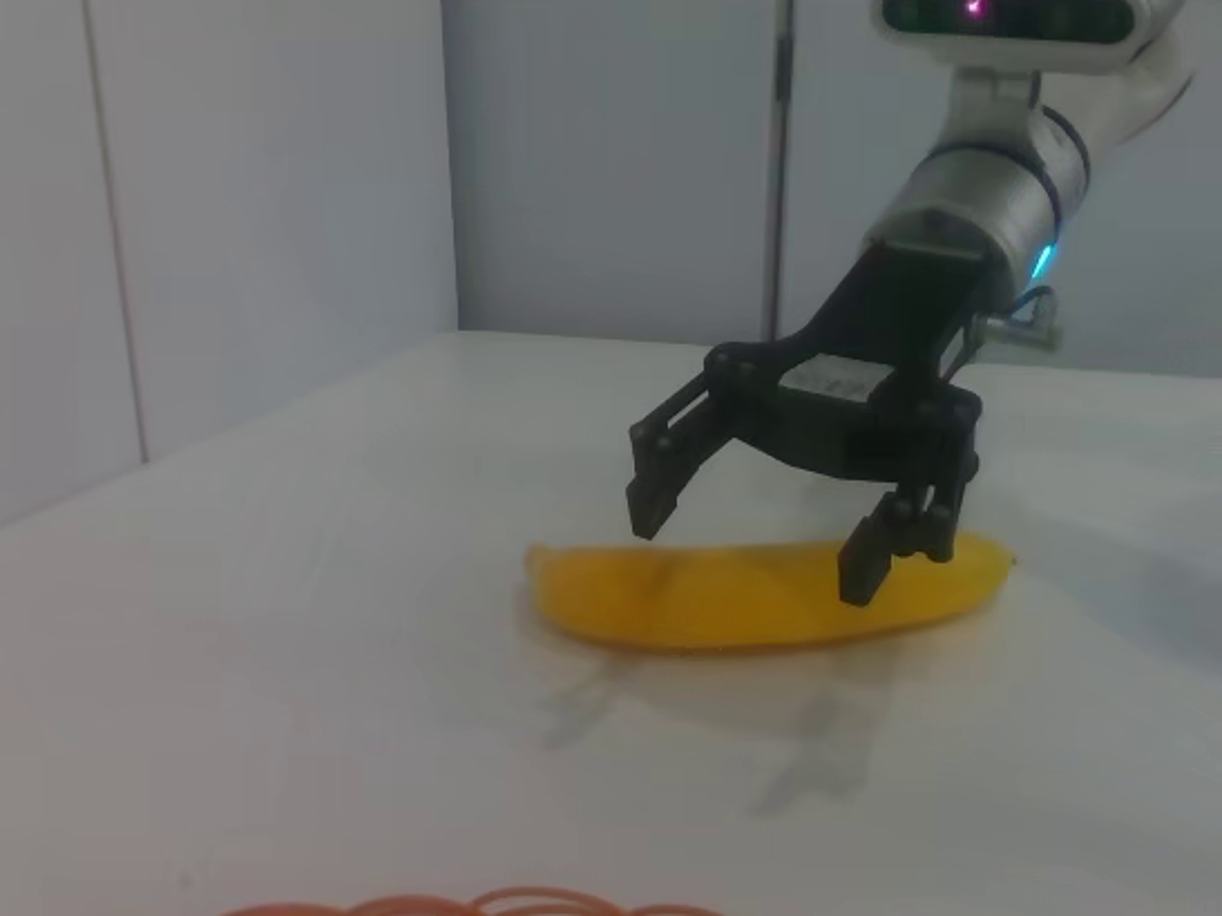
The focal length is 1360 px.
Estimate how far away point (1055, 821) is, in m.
0.386
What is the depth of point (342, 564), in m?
0.586
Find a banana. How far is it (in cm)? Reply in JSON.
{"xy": [686, 595], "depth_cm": 49.1}
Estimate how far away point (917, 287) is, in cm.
46.1
